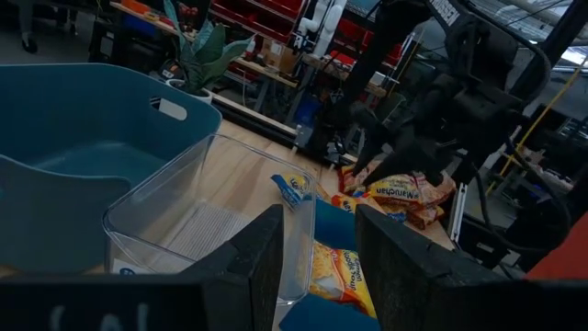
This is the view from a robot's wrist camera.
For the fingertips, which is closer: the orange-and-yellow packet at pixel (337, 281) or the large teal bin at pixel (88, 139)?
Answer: the orange-and-yellow packet
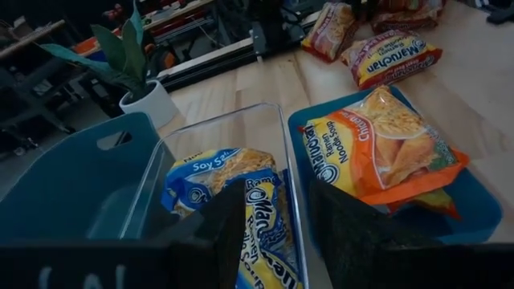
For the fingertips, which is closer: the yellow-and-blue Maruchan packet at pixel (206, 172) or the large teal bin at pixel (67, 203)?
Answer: the yellow-and-blue Maruchan packet
